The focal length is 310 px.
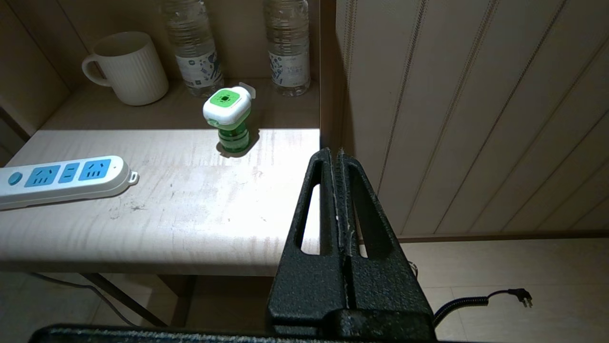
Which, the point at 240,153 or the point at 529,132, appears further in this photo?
the point at 529,132

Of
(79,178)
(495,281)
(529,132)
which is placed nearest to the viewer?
(79,178)

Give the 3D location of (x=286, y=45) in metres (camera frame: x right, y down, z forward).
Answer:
(-0.029, -0.191, 0.452)

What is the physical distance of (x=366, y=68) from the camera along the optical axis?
546 mm

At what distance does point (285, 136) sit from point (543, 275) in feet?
3.723

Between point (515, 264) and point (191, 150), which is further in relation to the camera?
point (515, 264)

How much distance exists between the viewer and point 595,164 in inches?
28.99

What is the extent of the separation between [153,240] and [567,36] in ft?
2.253

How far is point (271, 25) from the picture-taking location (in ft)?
1.427

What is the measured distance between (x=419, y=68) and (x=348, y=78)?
12.8 centimetres

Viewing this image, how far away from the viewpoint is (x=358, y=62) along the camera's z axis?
0.536 meters

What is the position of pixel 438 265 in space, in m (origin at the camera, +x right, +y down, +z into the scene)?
(0.486, 0.331, 1.117)

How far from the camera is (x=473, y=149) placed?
70.3cm

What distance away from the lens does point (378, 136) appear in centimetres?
67.9

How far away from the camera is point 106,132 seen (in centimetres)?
48.6

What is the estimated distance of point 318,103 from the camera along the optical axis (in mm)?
498

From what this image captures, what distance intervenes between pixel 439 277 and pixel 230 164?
37.88 inches

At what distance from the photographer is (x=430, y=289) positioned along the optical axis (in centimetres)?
106.1

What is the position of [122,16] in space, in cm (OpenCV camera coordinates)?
(-29.7, -25.5, 49.3)

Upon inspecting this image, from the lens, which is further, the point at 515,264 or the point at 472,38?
the point at 515,264

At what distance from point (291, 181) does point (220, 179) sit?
3.74 inches

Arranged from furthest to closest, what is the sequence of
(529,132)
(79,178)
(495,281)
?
(495,281) > (529,132) > (79,178)

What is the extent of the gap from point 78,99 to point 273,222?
18.19 inches
